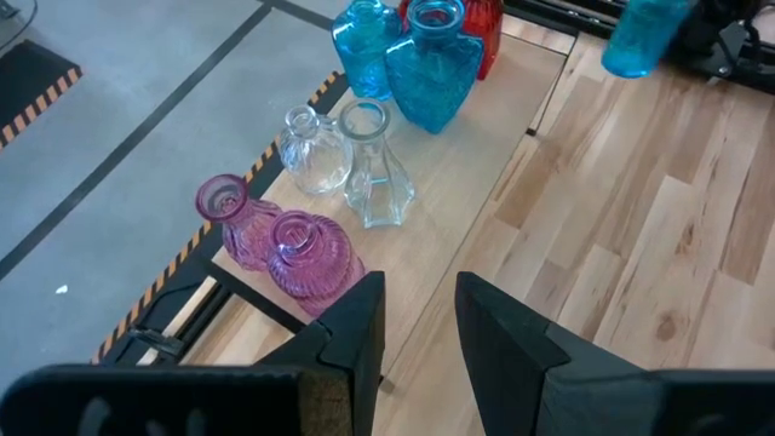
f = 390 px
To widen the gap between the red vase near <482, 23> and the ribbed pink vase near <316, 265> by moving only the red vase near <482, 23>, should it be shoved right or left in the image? Right.
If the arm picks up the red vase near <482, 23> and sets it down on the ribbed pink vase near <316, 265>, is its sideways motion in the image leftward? Yes.
